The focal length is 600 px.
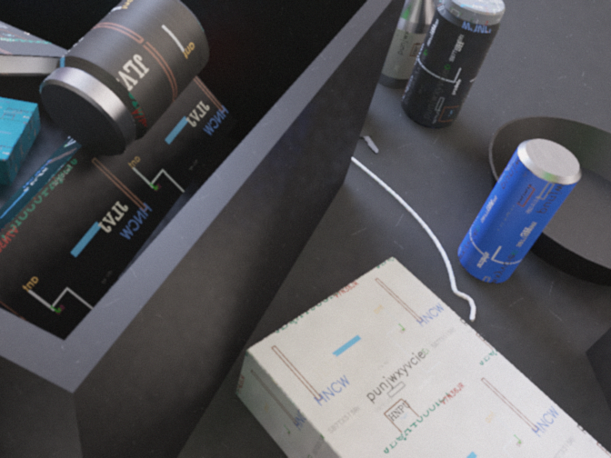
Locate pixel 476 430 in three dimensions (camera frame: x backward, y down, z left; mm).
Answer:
(-381, 128, -109)

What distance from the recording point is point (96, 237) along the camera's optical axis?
0.39 m

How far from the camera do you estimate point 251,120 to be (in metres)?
0.59

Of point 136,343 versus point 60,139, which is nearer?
point 136,343

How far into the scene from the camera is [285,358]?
388 millimetres

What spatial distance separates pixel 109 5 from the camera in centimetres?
57.3

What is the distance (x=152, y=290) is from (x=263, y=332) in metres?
0.27

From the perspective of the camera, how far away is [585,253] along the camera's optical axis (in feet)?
1.99

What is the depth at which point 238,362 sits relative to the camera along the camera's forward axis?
44.7cm

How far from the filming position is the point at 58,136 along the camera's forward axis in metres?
0.57

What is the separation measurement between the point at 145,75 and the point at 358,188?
29.7 cm

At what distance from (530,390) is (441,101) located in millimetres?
368

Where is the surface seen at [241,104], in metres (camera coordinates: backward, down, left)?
(-0.584, -0.121, 0.062)

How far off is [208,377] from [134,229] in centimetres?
11.3

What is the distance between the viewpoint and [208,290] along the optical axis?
0.28m

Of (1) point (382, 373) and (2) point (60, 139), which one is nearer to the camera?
(1) point (382, 373)

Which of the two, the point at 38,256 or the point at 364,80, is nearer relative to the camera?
the point at 38,256
